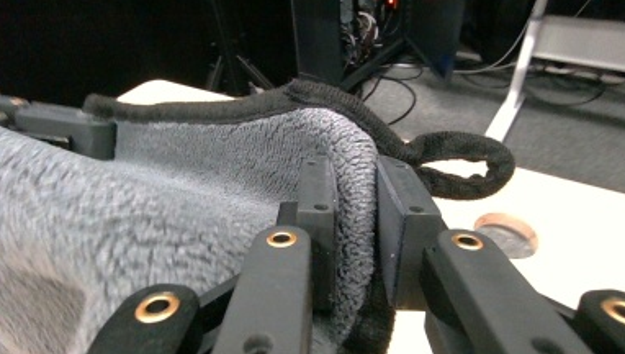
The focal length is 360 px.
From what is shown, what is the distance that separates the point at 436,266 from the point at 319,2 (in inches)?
59.45

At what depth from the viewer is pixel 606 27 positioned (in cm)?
112.8

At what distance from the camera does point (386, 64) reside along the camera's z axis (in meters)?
1.856

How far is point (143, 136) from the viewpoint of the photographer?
0.553 feet

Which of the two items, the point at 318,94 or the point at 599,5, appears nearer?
the point at 318,94

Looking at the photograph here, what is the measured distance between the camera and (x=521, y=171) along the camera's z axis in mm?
330

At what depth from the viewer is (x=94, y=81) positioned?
3.765 ft

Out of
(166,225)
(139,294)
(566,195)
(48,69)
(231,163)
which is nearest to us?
(139,294)

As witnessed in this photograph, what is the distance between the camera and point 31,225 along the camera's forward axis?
0.375 ft

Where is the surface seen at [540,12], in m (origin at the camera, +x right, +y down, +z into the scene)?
(0.780, -0.562, 1.177)

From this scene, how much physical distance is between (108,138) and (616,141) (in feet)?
5.213

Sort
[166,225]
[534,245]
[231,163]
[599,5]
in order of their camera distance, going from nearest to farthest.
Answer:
[166,225], [231,163], [534,245], [599,5]

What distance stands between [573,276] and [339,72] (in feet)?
4.684

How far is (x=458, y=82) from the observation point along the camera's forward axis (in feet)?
5.468

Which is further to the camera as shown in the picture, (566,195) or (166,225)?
(566,195)

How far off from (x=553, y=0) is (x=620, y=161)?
622mm

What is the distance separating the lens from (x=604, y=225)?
0.904 ft

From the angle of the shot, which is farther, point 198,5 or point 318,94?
point 198,5

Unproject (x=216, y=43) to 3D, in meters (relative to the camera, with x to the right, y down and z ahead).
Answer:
(-0.376, -0.526, 1.404)

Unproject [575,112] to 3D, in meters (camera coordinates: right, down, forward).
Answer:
(1.053, -0.259, 1.380)

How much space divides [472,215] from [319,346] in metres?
0.253

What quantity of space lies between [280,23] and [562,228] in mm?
1504

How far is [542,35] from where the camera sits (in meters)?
1.250
